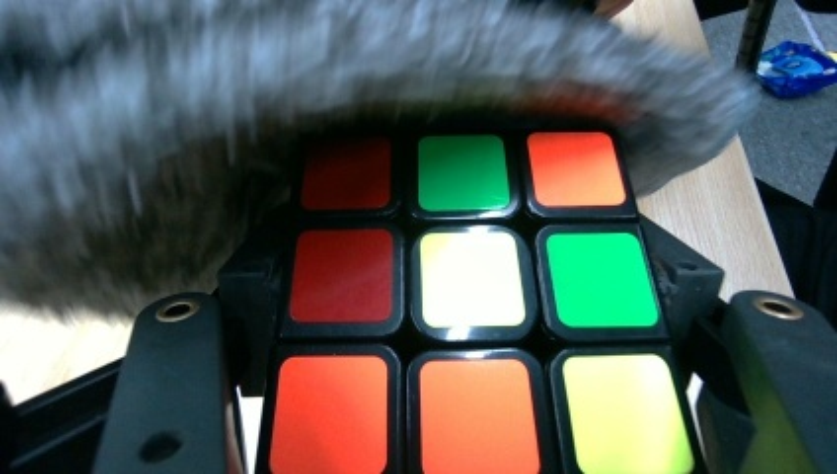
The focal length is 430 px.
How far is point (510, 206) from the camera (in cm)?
7.7
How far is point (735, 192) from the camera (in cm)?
22.1
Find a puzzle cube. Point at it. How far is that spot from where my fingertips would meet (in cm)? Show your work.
Where the fingertips would meet: pixel (456, 244), depth ~ 11.2 cm
Puzzle cube: pixel (464, 297), depth ~ 7.1 cm
Ahead = object depth - fingertip depth = 7.1 - 11.2 = -4.1 cm
Right of the fingertips ~ -0.2 cm
Down from the fingertips ~ 0.8 cm
Distance = sqrt(ahead**2 + right**2 + down**2) = sqrt((-4.1)**2 + (-0.2)**2 + 0.8**2) = 4.2 cm
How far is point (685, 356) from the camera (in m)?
0.08
